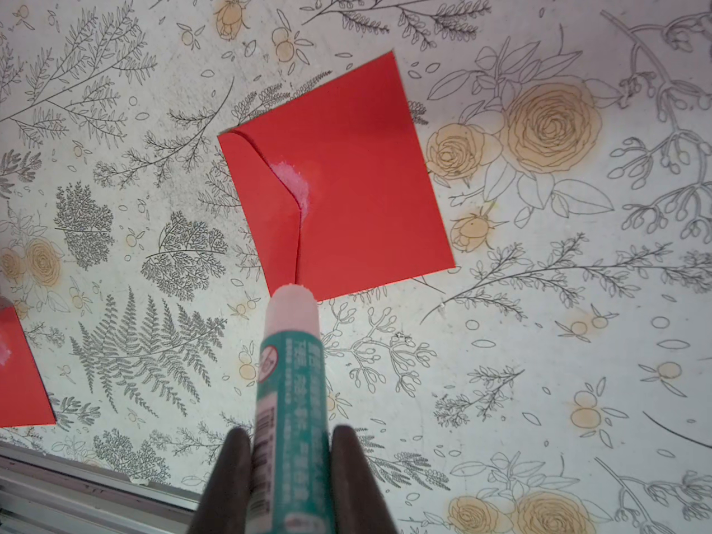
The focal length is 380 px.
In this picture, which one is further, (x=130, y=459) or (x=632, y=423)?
(x=130, y=459)

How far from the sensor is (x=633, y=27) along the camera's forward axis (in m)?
0.17

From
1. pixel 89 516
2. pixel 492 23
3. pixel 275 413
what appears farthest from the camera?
pixel 89 516

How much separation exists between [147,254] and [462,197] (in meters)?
0.20

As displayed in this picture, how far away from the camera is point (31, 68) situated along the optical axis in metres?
0.22

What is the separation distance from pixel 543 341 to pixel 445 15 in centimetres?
15.0

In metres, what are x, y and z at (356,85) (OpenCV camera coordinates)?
(-0.001, -0.086, 0.189)

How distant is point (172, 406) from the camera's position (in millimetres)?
262

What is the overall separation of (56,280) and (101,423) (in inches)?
4.49

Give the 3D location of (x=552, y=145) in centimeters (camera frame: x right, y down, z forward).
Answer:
(8.5, -5.1, 18.3)

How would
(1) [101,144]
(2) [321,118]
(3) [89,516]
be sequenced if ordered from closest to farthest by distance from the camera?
(2) [321,118] < (1) [101,144] < (3) [89,516]

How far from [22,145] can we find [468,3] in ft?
0.99

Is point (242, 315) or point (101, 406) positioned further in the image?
point (101, 406)

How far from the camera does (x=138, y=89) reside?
209 millimetres

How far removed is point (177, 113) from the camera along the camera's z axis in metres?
0.21

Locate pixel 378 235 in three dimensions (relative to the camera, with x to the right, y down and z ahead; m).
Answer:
(0.010, -0.016, 0.205)

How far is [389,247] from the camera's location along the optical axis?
206 millimetres

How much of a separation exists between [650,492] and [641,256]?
4.19 inches

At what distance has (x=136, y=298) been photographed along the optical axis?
0.811 feet

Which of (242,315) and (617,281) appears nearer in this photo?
(617,281)

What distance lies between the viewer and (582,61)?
0.17 m

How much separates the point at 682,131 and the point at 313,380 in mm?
179

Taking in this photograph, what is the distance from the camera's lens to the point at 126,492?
0.951ft
